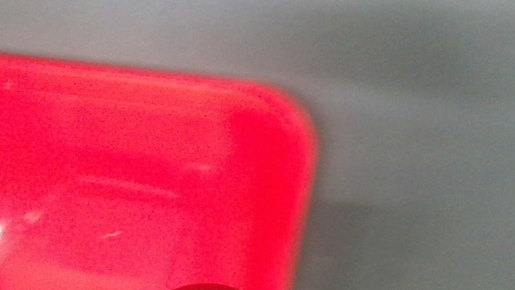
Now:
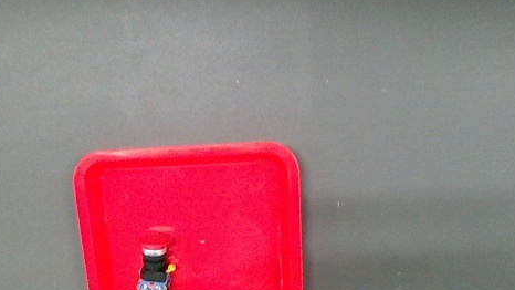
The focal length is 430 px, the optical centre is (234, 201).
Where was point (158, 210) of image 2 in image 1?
[18, 168]
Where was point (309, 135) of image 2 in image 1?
[340, 76]
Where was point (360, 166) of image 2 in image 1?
[430, 161]
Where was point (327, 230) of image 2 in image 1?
[330, 258]
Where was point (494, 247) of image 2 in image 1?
out of view
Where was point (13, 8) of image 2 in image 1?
out of view
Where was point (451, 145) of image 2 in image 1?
out of view
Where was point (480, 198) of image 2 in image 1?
out of view
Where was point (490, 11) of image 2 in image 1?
out of view
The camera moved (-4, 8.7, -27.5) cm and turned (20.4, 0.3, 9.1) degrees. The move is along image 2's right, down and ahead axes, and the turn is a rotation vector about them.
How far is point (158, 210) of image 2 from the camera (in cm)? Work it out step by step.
Match in image 1: (18, 168)
Lens distortion: small
Without the rotation = (18, 168) rotated by (-20.4, -0.3, -9.1) degrees = (14, 362)
Disparity in y = 362 − 210 = 152 px
Pixels from centre = 362 − 201 = 161 px
Depth = (focal length × move down − pixels from centre × move ahead) ÷ disparity = (430 × 8.7 − 161 × (-27.5)) ÷ 152 = (3741 − (-4427.5)) ÷ 152 = 8168.5 ÷ 152 = 53.7 cm
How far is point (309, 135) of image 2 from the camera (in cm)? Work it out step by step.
Match in image 1: (340, 76)
Lens distortion: small
Without the rotation = (340, 76) rotated by (-20.4, -0.3, -9.1) degrees = (325, 218)
Disparity in y = 218 − 135 = 83 px
Pixels from centre = 218 − 201 = 17 px
Depth = (focal length × move down − pixels from centre × move ahead) ÷ disparity = (430 × 8.7 − 17 × (-27.5)) ÷ 83 = (3741 − (-467.5)) ÷ 83 = 4208.5 ÷ 83 = 50.7 cm
